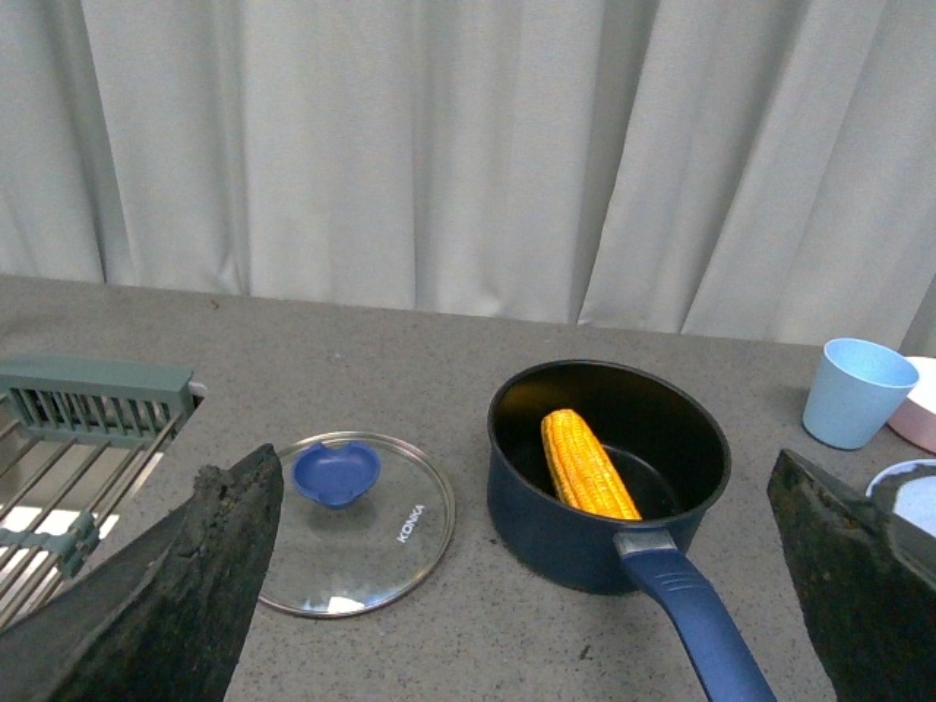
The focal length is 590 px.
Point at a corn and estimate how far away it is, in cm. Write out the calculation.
Position in the image: (590, 486)
Opposite edges: (556, 487), (607, 459)
Span in pixels = sqrt((607 - 556)^2 + (487 - 459)^2) = 58 px
Physical span ≈ 4.2 cm
Depth = focal length * physical span / span in pixels = 590 * 4.2 / 58 = 42.7 cm
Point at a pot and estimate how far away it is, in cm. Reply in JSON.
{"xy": [664, 445], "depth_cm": 48.2}
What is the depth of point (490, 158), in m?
0.615
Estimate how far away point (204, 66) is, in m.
0.593
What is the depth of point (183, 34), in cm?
57.1
